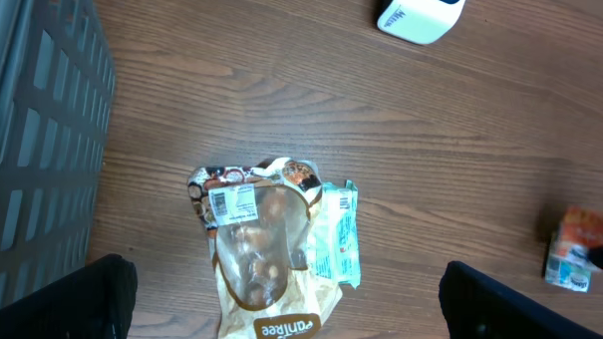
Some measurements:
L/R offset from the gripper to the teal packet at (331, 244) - 5.2 cm right
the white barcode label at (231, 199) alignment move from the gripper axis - 5.7 cm left, 11.5 cm down
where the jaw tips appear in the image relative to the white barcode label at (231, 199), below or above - below
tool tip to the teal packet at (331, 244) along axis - 22.2 cm
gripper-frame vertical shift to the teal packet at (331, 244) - 17.9 cm down
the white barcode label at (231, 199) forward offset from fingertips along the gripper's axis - 21.7 cm
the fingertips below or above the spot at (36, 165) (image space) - below
